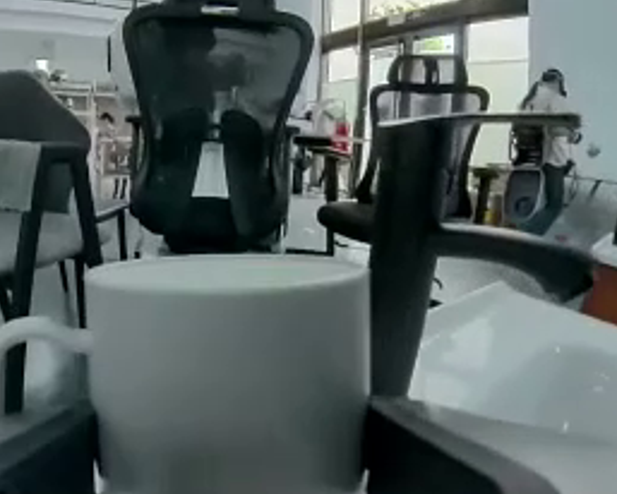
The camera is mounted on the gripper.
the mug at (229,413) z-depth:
7.7 centimetres
